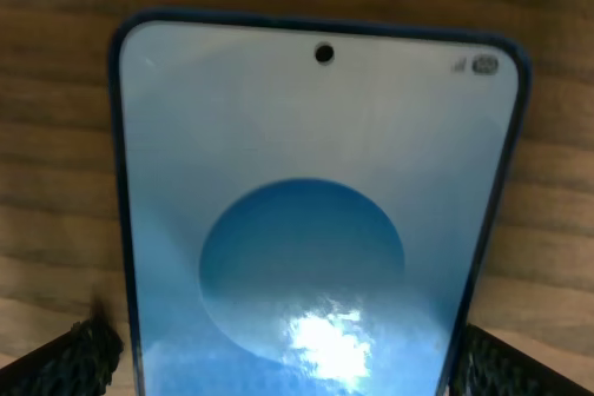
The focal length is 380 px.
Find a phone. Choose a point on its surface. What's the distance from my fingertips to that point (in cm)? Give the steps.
Where the fingertips would meet: at (277, 348), depth ~ 9.5 cm
Phone: at (316, 134), depth ~ 7.2 cm
Ahead = object depth - fingertip depth = 7.2 - 9.5 = -2.3 cm
Right of the fingertips ~ 0.8 cm
Down from the fingertips ~ -4.8 cm
Total distance = sqrt(ahead**2 + right**2 + down**2) = sqrt((-2.3)**2 + 0.8**2 + (-4.8)**2) = 5.4 cm
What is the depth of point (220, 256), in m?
0.081
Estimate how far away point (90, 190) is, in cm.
8.2
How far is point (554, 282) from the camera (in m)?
0.093
